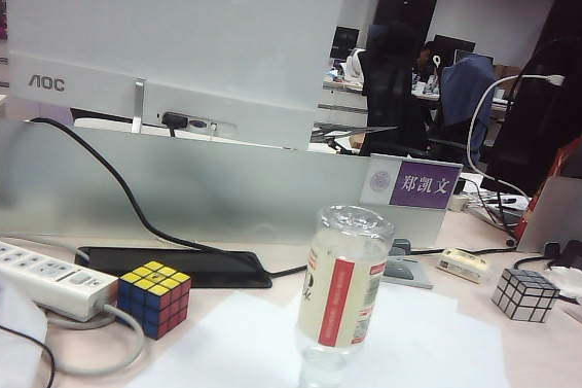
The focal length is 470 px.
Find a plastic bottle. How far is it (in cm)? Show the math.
Location: (351, 246)
Edge pixels: (301, 302), (368, 320)
Apparent size = sqrt((368 - 301)^2 + (320 - 302)^2) = 69 px
Physical size: about 5.8 cm
Distance from the camera = focal length * physical size / apparent size = 470 * 5.8 / 69 = 39.5 cm
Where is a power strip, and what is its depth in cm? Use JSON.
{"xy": [74, 290], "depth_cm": 49.9}
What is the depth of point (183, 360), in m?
0.493
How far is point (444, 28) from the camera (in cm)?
525.8
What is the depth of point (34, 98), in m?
0.816
